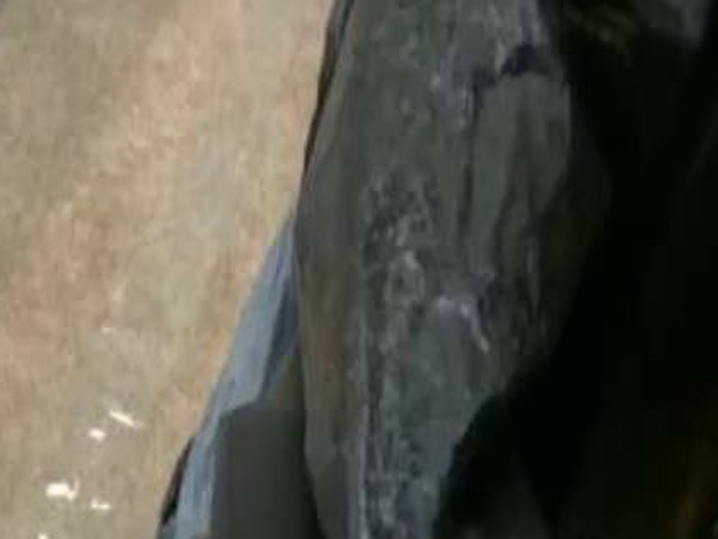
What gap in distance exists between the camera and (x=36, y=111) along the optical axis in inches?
23.50

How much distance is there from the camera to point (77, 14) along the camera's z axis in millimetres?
674

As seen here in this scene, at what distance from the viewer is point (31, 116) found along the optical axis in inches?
23.37

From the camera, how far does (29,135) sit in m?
0.581

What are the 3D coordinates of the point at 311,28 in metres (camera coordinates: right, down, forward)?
(-0.041, -0.146, 0.698)

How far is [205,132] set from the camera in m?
0.605

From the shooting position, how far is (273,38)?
68.3cm

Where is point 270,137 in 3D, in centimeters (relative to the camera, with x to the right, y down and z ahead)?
(-6.6, -7.1, 61.0)

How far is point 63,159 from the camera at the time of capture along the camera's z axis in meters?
0.570

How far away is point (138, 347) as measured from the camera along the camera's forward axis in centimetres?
48.0

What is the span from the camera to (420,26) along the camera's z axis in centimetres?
12.8

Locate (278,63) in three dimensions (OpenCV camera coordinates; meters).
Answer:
(-0.065, -0.119, 0.665)

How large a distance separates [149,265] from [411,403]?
439mm
